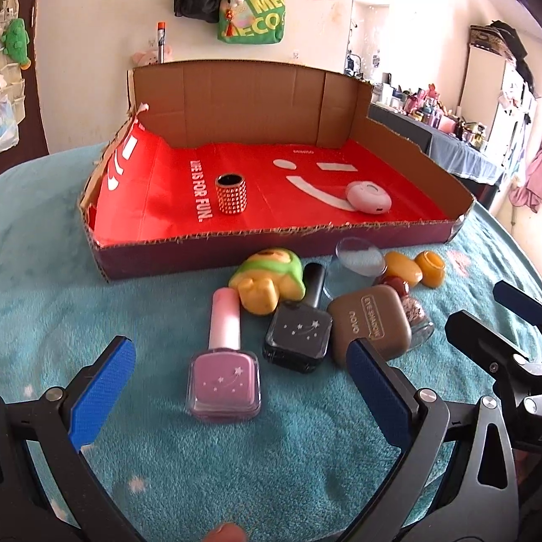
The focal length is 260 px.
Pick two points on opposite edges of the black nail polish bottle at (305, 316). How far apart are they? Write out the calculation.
True span ≈ 3.3 cm
Opposite edges: (277, 306), (331, 326)
Span in the image = √((331 − 277)² + (326 − 306)²) = 58 px
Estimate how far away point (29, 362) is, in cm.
11.7
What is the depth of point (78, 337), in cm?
13.7
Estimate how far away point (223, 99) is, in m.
0.313
